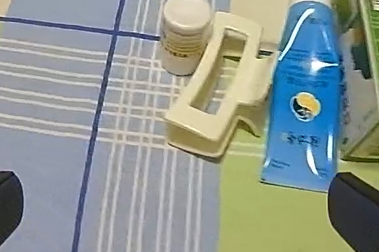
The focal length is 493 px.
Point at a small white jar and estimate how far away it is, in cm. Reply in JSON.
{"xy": [186, 33], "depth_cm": 27.0}
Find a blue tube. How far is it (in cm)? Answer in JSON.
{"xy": [304, 89], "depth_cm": 28.9}
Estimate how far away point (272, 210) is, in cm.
25.4
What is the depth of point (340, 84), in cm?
28.9
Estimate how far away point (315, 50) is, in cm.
29.6
